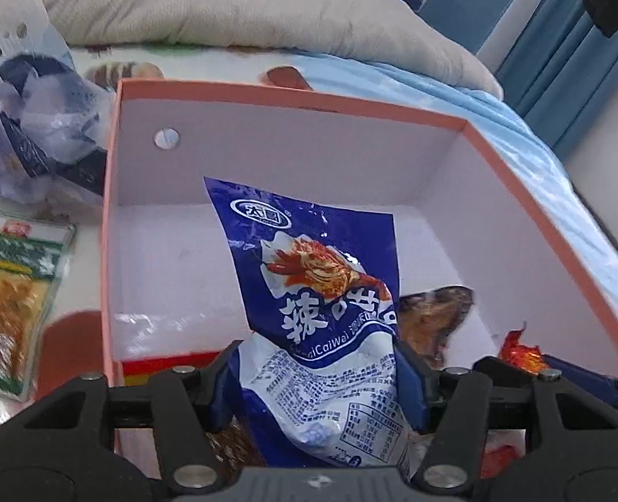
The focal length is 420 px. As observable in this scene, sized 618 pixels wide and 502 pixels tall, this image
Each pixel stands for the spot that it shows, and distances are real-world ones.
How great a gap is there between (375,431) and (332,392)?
1.9cm

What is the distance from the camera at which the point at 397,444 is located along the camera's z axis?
0.124 metres

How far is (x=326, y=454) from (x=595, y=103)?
2.227 meters

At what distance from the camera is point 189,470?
0.061 metres

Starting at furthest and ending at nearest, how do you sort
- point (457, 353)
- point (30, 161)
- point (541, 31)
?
point (541, 31), point (457, 353), point (30, 161)

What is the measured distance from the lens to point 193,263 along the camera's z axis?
310 millimetres

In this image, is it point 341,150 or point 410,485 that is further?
point 341,150

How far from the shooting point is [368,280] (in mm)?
163

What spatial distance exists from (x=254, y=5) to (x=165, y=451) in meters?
0.619

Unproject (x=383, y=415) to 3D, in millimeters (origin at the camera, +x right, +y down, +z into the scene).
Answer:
(23, 52, 125)

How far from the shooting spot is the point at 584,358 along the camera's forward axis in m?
0.256

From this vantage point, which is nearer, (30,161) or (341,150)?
(30,161)

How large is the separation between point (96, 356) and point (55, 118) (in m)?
0.178

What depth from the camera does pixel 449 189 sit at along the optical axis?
0.393 m

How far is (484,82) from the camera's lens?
28.92 inches

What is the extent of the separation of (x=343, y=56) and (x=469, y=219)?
391 millimetres

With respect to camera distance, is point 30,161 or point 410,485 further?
point 30,161

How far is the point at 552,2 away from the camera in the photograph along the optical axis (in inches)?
65.11

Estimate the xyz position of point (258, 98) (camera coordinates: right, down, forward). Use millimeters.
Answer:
(-36, -109, 286)

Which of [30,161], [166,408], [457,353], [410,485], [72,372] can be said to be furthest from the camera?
[457,353]

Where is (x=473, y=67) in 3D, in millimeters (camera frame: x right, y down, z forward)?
(315, -355, 718)

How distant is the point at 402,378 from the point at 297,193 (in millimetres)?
267

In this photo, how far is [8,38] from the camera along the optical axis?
0.350m
